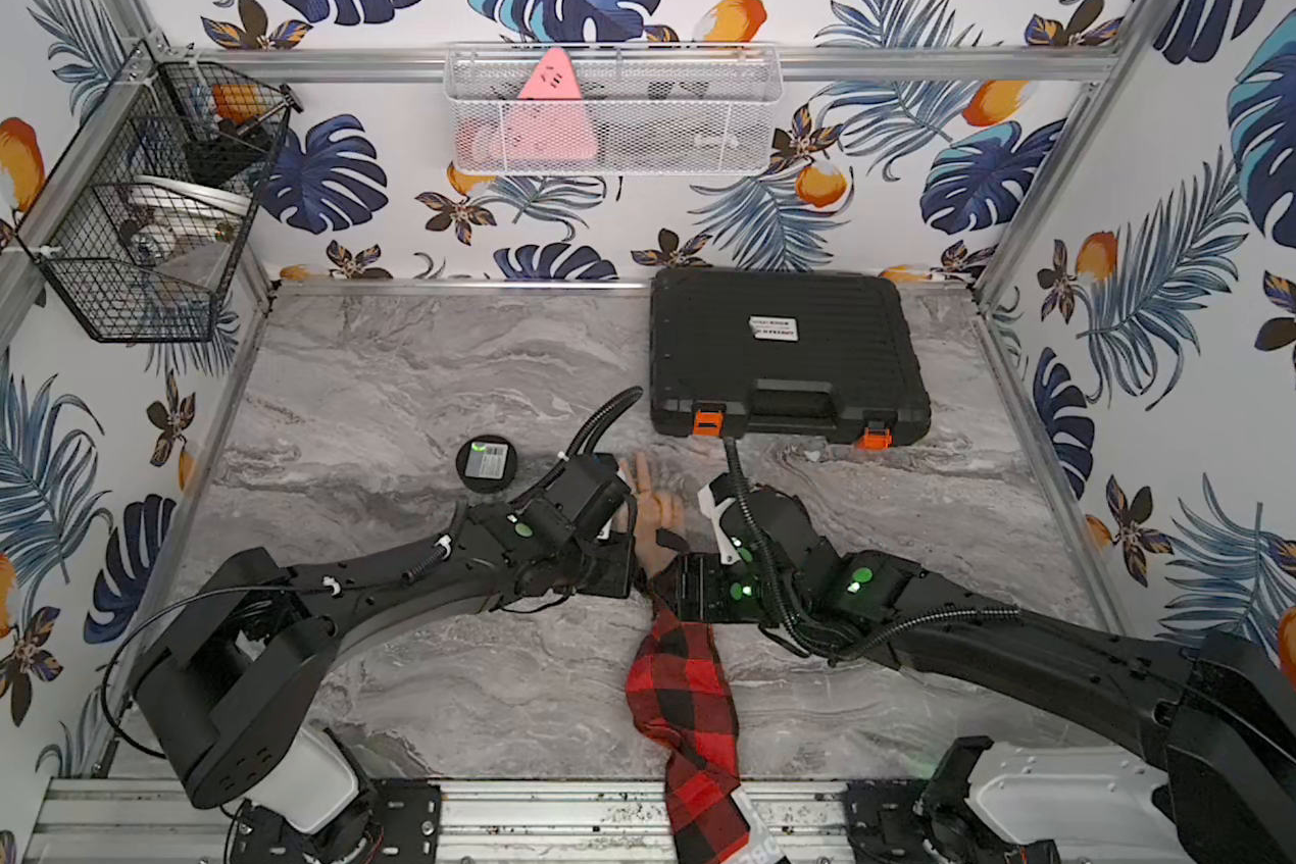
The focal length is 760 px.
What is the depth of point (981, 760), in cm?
66.0
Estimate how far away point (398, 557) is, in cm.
54.7
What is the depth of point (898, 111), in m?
1.030
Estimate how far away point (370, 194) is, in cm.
114.6
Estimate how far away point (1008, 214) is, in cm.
115.9
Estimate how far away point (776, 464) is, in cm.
103.4
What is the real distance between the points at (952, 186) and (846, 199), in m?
0.153
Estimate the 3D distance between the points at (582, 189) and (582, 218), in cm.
5.7
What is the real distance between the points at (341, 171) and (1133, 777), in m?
1.104
